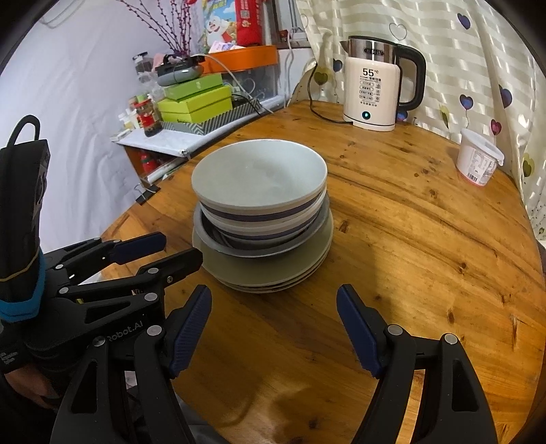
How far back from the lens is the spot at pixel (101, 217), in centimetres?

86.4

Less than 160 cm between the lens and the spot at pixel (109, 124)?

yes

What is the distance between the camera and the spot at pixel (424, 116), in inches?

16.6

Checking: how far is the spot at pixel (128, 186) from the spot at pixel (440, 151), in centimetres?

134.4

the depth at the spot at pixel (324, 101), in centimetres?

60.8

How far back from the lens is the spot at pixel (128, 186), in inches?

37.3

